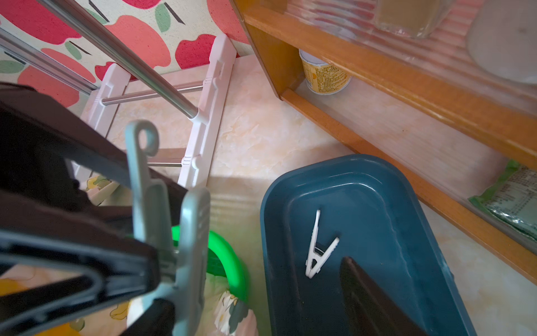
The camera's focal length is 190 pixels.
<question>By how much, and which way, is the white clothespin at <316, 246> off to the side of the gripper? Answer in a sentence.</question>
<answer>It's 62 millimetres to the right.</answer>
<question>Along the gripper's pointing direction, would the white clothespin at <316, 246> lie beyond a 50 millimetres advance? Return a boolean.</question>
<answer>True</answer>
